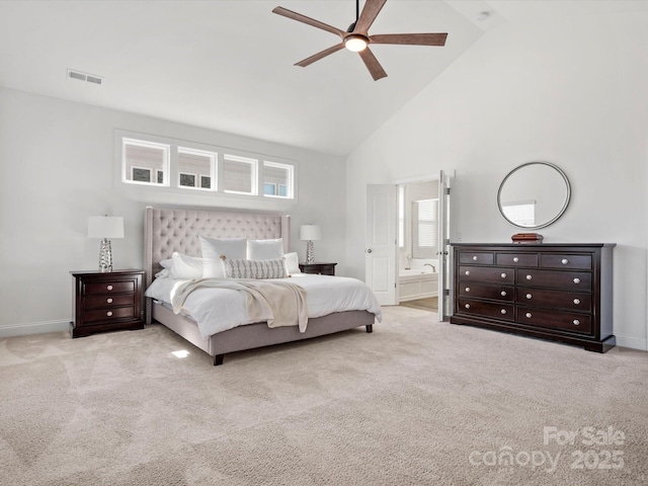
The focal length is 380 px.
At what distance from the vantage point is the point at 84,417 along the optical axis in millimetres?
2285

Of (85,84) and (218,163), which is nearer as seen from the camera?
(85,84)

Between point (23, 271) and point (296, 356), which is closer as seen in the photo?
point (296, 356)

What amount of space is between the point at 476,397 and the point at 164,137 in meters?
4.93

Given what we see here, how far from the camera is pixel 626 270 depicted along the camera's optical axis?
395cm

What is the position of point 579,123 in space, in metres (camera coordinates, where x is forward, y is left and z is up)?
(4.27, -2.91, 1.36)

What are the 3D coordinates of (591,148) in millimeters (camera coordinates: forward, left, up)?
(4184, -2981, 1054)

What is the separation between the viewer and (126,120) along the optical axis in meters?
4.95

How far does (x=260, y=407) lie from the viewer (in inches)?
95.7

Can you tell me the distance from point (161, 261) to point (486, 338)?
4152 mm

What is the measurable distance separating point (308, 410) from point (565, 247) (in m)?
3.18

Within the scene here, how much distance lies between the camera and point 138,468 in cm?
177

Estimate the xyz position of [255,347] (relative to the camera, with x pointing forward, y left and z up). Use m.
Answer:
(3.61, 0.66, -1.01)

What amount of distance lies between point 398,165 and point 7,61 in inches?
204

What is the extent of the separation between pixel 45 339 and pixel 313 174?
4.59 m

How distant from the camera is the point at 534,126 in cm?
466

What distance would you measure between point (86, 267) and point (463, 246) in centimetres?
476

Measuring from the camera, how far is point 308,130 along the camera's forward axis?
6172 mm

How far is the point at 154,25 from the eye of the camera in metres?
3.76

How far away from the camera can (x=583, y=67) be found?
13.9 ft

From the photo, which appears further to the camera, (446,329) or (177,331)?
(446,329)

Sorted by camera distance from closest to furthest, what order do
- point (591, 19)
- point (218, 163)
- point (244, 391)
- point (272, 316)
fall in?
point (244, 391) < point (272, 316) < point (591, 19) < point (218, 163)

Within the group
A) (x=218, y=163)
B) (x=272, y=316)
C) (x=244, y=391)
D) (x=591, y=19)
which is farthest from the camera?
(x=218, y=163)
